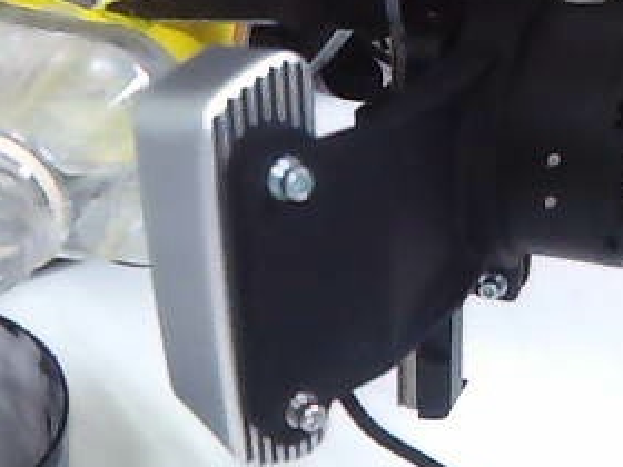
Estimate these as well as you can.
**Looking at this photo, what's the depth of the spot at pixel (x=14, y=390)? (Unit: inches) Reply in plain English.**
The distance from the camera to the spot at pixel (x=14, y=390) is 9.3 in.

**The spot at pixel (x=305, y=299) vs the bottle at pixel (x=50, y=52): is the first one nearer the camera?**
Yes

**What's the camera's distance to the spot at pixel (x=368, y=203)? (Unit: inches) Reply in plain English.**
In this image, the depth of the spot at pixel (x=368, y=203) is roughly 6.7 in.

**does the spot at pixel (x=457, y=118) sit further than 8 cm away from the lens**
Yes

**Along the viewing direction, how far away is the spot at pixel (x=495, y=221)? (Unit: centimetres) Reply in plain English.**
Measured from the camera, the spot at pixel (x=495, y=221) is 21.2 cm away.

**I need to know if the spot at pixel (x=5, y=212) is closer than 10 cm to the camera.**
No

